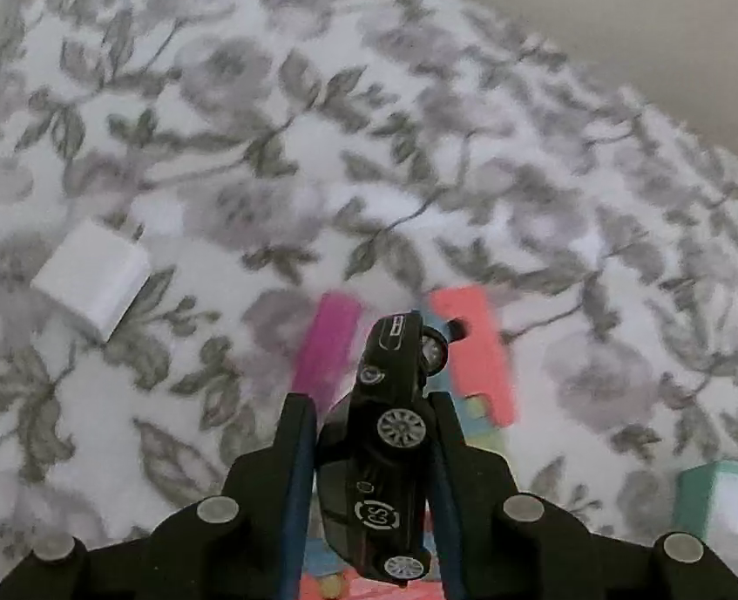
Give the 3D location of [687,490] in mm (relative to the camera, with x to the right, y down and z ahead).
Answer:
(178, 109, 248)

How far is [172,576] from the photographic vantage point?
0.06 m

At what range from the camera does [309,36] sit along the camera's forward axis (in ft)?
1.10

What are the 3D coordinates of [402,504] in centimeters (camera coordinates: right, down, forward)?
(0.7, 4.1, 10.2)

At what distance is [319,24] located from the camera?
34.2cm

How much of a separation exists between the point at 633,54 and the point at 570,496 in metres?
0.38

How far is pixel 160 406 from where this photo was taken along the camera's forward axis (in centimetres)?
21.8

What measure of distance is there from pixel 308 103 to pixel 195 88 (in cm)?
7.0

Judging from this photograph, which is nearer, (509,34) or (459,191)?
(459,191)

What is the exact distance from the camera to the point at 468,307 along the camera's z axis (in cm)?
25.1

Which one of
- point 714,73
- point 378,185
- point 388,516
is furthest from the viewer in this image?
point 714,73

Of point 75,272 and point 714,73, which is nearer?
point 75,272

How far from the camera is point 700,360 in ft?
0.97

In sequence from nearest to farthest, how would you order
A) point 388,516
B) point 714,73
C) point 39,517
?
point 388,516 < point 39,517 < point 714,73

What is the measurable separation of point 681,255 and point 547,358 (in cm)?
13.3

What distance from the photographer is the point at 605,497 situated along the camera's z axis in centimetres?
24.7

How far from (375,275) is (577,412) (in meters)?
0.13

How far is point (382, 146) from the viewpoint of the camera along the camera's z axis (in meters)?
0.30

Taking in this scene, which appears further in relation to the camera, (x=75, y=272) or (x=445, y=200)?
(x=445, y=200)

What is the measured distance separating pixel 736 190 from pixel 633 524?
315mm

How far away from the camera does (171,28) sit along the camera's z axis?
31.3 cm

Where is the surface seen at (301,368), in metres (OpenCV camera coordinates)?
(-0.029, 0.030, 0.233)

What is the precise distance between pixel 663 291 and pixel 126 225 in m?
0.32
